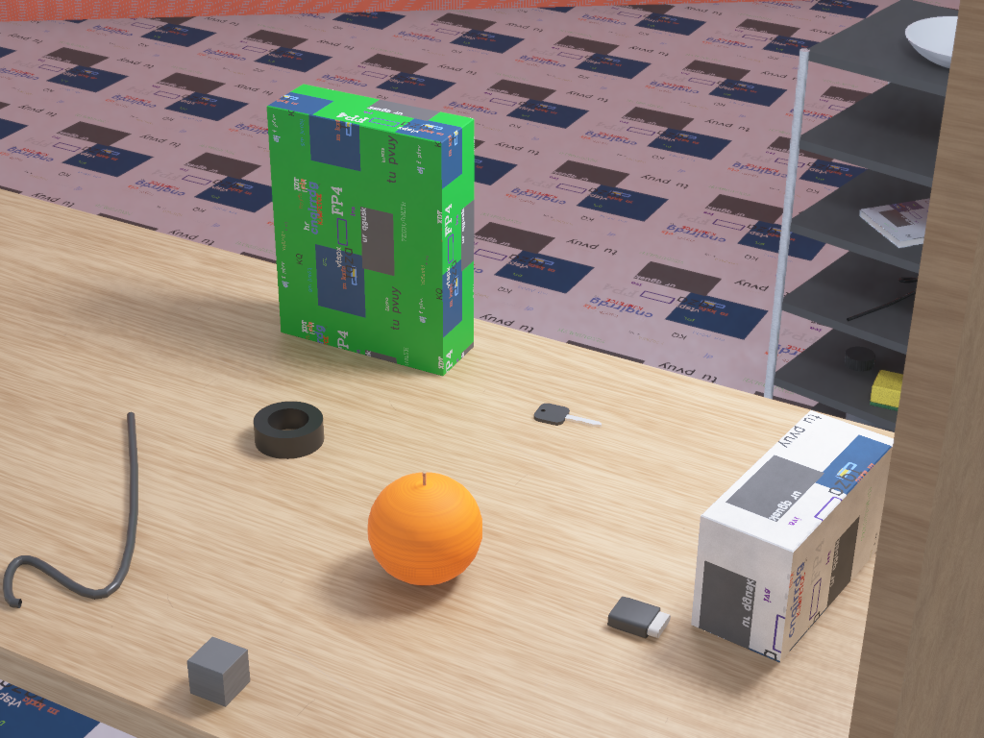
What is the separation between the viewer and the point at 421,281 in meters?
1.386

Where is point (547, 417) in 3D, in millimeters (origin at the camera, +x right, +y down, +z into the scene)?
(44, 39, 1363)

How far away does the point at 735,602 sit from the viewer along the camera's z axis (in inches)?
43.84

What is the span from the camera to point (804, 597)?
1.114m

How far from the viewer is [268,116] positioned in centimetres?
138.1

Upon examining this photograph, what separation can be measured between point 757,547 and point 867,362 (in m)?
1.782

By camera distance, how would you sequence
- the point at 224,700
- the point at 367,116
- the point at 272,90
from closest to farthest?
1. the point at 224,700
2. the point at 367,116
3. the point at 272,90

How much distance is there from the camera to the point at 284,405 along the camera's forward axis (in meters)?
1.346

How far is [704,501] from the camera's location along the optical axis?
127.1 centimetres

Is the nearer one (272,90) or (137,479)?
(137,479)

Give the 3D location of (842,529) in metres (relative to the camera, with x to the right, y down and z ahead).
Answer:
(0.232, 0.107, 1.136)

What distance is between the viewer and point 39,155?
392.0 centimetres

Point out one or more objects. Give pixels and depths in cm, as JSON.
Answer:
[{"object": "plug", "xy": [638, 618], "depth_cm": 113.6}, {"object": "cube", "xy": [218, 671], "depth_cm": 106.2}]

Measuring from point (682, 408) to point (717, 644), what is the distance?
0.293 meters

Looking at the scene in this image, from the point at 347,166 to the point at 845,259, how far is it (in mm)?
1642

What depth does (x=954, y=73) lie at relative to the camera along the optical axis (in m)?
0.625

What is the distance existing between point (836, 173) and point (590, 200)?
0.583m

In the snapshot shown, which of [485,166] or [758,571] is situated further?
[485,166]
